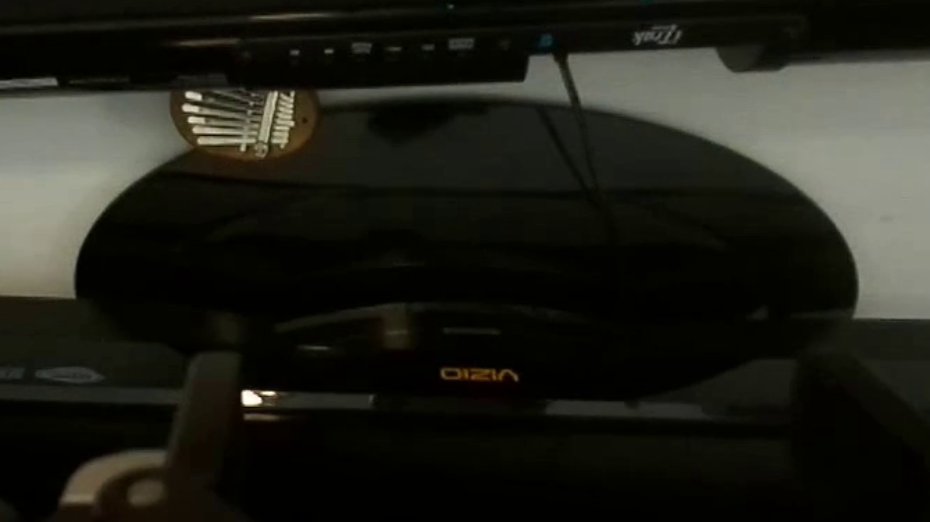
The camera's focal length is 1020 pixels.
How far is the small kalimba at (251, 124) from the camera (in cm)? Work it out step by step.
Real size ≈ 6.6 cm
Edge pixels: (174, 122), (315, 127)
Apparent size = √((315 - 174)² + (127 - 122)²) = 141 px
Distance = focal length · real size / apparent size = 1020 · 6.6 / 141 = 47.7 cm
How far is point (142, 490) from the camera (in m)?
0.114
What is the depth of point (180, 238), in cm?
52.3
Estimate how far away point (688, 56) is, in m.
0.474
